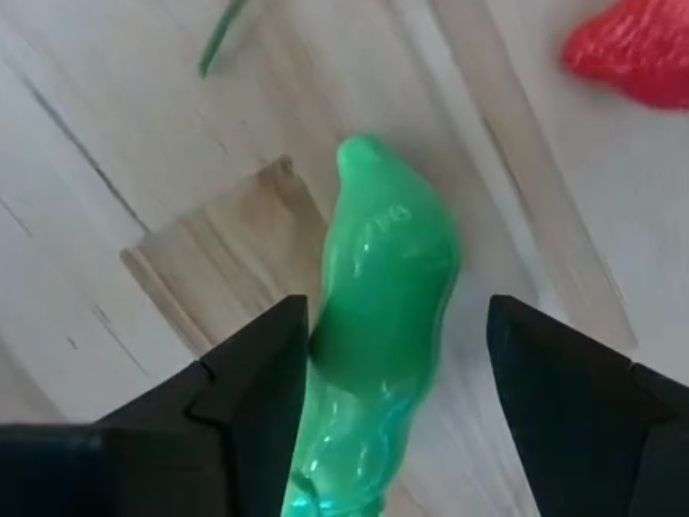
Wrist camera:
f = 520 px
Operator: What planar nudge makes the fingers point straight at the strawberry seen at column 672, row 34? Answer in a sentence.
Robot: Translate 2.1 in to the right and 2.3 in up.
